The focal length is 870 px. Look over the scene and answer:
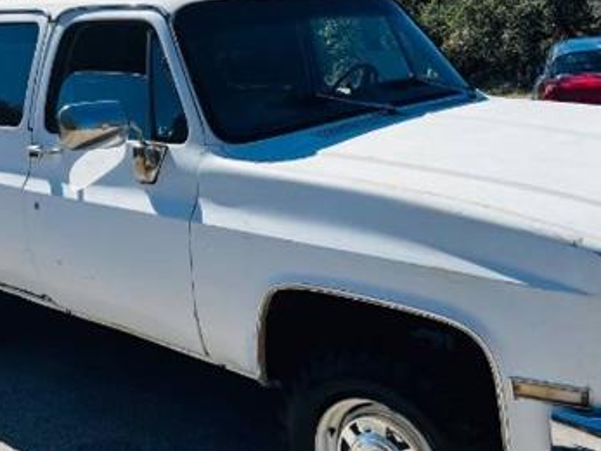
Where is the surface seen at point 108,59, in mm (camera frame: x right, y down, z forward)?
(-864, -744, 3879)

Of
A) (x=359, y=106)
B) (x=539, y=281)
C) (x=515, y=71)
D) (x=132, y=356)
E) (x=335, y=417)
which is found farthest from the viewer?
(x=515, y=71)

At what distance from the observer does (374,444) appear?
3096mm

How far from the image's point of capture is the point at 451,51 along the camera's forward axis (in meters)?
28.1

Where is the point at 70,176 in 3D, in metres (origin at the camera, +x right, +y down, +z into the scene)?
(-1.04, -0.22, 3.90)

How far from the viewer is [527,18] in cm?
2596

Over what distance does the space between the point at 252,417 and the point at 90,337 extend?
1657 mm

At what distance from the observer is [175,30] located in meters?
3.57

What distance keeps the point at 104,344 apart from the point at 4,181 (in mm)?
1578

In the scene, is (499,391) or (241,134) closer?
(499,391)

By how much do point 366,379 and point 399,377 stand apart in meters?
0.13

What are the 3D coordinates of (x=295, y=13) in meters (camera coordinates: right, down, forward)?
(-0.02, -0.99, 4.03)

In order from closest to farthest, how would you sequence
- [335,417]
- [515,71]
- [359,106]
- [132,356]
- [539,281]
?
[539,281] → [335,417] → [359,106] → [132,356] → [515,71]

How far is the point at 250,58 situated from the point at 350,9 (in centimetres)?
84

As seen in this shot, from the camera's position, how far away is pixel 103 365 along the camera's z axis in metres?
5.19

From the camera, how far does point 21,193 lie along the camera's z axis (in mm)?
4151

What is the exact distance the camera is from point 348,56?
411cm

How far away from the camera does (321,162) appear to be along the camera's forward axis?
3.15 m

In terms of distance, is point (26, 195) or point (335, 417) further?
point (26, 195)

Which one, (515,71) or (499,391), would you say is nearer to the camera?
(499,391)

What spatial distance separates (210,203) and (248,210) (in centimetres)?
20

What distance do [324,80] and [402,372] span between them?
156 centimetres

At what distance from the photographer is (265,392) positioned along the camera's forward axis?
15.5 feet
